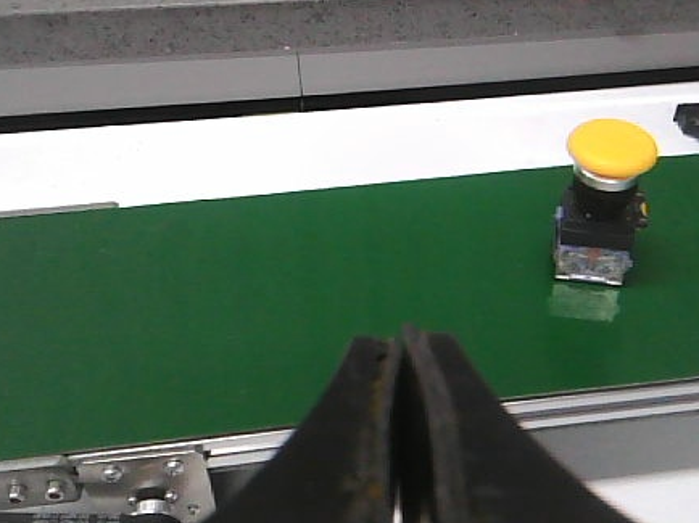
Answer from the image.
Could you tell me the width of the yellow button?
3.7 centimeters.
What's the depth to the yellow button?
34.4 centimeters.
